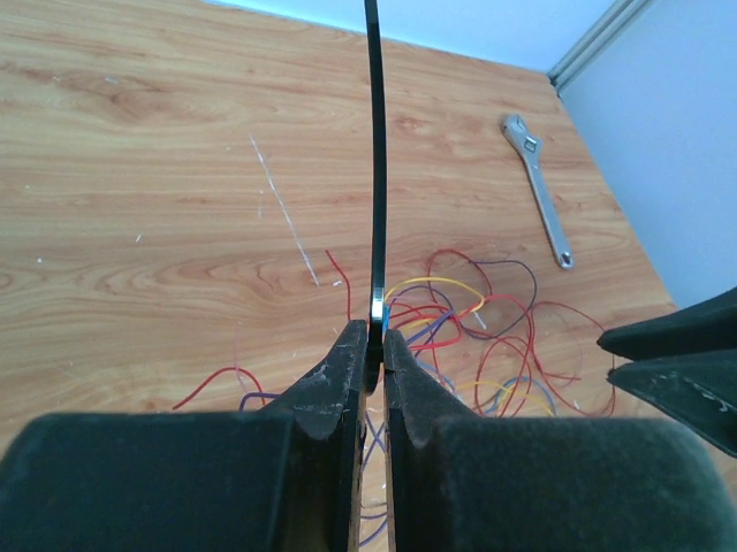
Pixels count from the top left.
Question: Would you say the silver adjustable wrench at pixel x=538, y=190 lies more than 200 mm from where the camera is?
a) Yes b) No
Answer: a

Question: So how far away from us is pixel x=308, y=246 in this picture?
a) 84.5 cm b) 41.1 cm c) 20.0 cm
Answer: b

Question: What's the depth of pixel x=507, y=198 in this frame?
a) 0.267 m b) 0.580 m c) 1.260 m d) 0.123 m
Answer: b

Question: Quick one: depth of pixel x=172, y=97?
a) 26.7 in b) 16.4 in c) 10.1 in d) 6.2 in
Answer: b

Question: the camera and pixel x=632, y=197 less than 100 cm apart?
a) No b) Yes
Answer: b

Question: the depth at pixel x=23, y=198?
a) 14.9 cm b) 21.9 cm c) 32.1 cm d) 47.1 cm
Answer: c

